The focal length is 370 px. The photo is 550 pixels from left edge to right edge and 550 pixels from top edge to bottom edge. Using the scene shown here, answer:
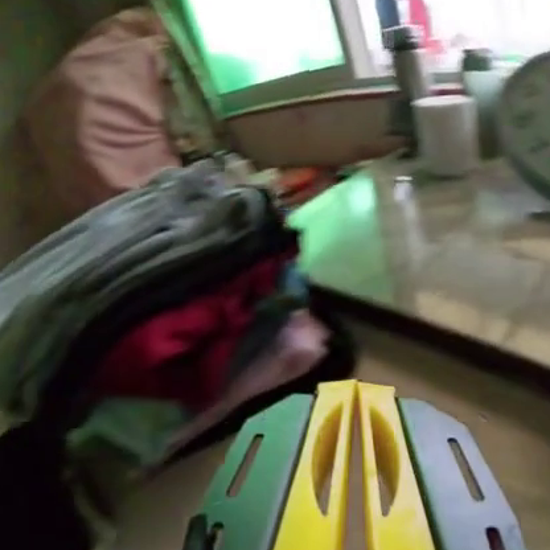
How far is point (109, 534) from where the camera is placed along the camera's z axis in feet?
1.517

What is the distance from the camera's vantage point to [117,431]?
17.96 inches

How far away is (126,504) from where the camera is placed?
0.507 meters

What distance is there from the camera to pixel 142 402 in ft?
1.576

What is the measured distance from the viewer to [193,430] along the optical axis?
20.35 inches

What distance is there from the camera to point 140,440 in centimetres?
46.2

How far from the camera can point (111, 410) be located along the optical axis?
46.6 cm
